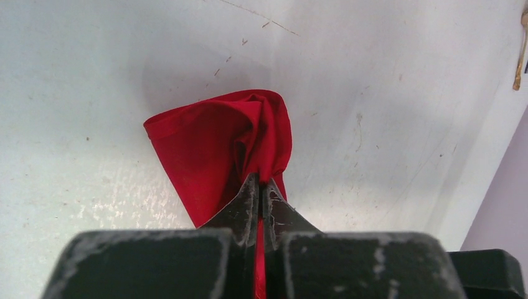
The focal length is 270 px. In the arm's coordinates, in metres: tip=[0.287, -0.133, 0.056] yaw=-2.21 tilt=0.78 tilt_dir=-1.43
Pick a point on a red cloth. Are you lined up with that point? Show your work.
Red cloth: pixel (220, 138)
Where the gripper would land if lowered straight down: (240, 167)
Error right in the image: about -0.009 m
Error up in the image: about 0.019 m
Image right, in the arm's axes = (cos(yaw), sin(yaw)) = (cos(-2.21), sin(-2.21)) = (-0.597, -0.803)
Image up, in the arm's axes = (-sin(yaw), cos(yaw)) = (0.803, -0.597)
Move = error right * image right + error up * image up = -0.009 * (-0.597, -0.803) + 0.019 * (0.803, -0.597) = (0.021, -0.004) m
New position = tip + move = (0.287, -0.133) + (0.021, -0.004) = (0.308, -0.137) m
Distance to move = sqrt(0.021^2 + (-0.004)^2) = 0.021 m
Lined up (within 0.02 m)? 0.021 >= 0.02, so no
